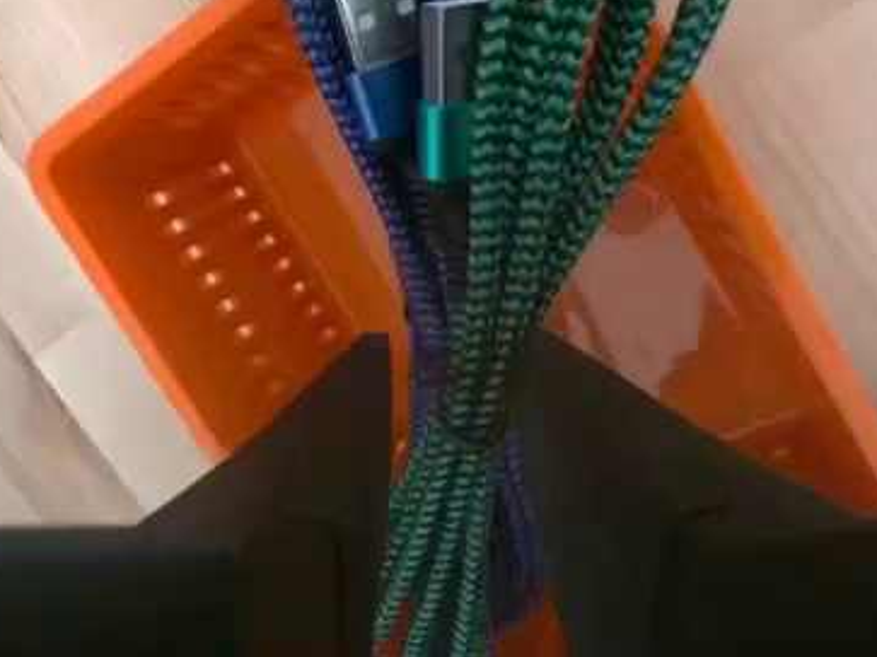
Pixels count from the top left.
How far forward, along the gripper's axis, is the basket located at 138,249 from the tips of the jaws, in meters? Around 0.053 m.
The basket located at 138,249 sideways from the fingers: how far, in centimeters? 6.0 cm left.
